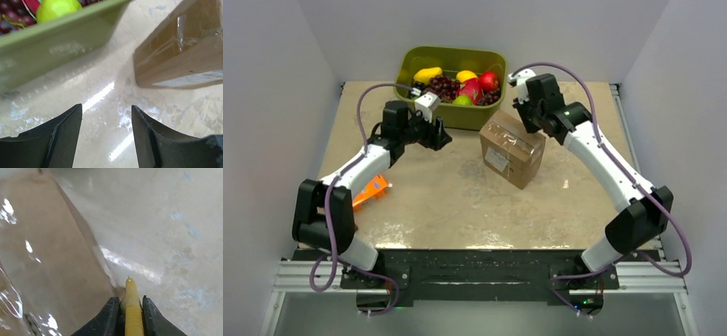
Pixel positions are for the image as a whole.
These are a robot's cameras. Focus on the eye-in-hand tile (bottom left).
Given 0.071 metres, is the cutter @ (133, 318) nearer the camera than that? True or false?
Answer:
False
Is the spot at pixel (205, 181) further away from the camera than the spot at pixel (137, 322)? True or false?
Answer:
True
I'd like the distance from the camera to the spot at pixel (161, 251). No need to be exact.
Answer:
Around 0.39 metres
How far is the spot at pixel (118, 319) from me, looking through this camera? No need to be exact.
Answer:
Around 0.11 metres
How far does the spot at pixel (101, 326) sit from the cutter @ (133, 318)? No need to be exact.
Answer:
Around 0.02 metres
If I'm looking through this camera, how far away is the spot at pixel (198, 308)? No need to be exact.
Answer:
Around 0.39 metres
